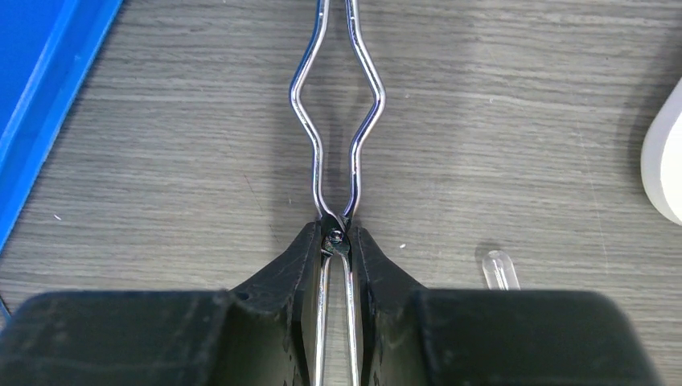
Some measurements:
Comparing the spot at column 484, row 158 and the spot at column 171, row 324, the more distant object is the spot at column 484, row 158.
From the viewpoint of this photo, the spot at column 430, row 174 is 148 millimetres away.
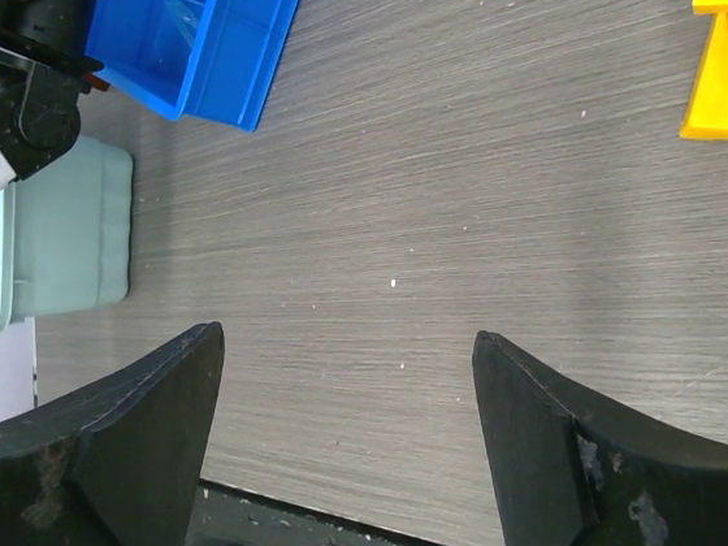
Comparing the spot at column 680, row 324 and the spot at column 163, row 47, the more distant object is the spot at column 163, row 47.
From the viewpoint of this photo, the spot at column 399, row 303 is 422 millimetres away.
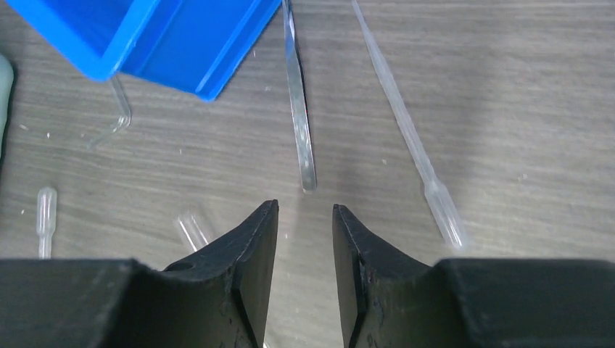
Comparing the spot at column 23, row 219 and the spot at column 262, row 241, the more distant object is the spot at column 23, row 219.
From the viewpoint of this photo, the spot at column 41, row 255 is 263 millimetres away.
